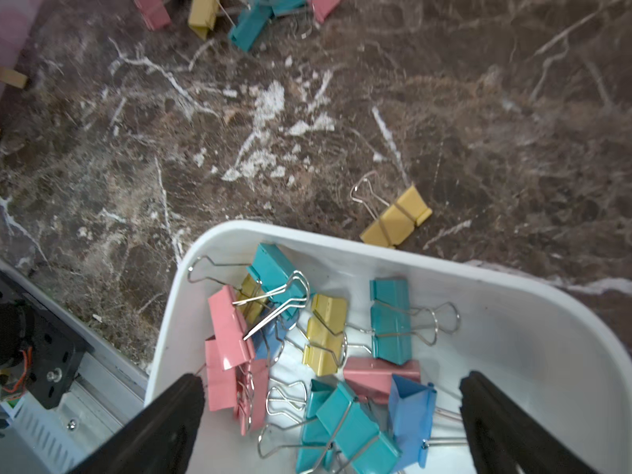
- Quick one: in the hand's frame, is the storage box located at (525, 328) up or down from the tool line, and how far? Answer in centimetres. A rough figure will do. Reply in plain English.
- In the tool frame, the vertical correction needed to align with the storage box located at (525, 328) is 3 cm down.
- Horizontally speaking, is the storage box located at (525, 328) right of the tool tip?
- Yes.
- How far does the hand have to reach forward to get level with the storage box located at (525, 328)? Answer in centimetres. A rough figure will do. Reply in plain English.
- In the pointing direction, the distance still to close between the jaws and the storage box located at (525, 328) is 6 cm.
